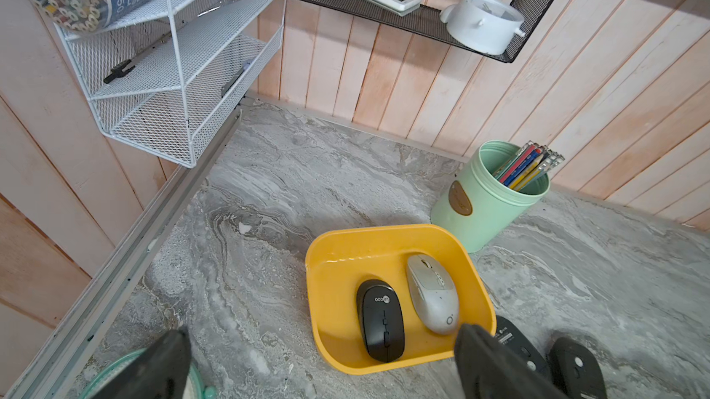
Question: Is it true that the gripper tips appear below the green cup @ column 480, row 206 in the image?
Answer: Yes.

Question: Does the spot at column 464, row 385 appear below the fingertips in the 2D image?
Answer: Yes.

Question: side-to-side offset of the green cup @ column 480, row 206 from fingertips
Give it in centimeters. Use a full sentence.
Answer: The left/right displacement of the green cup @ column 480, row 206 relative to the tool tip is 22.7 centimeters to the right.

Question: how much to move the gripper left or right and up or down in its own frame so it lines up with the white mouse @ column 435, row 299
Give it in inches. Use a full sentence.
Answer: Aligning the claw with the white mouse @ column 435, row 299 in the gripper frame takes 6.0 inches to the right and 8.8 inches down.

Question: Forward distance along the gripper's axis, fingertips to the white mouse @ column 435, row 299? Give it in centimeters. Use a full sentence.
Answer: The approach-axis offset between the TCP and the white mouse @ column 435, row 299 is 20.7 centimeters.

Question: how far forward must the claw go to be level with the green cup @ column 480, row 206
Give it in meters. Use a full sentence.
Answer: Looking down the gripper's axis, the fingertips are behind the green cup @ column 480, row 206 by 0.283 meters.

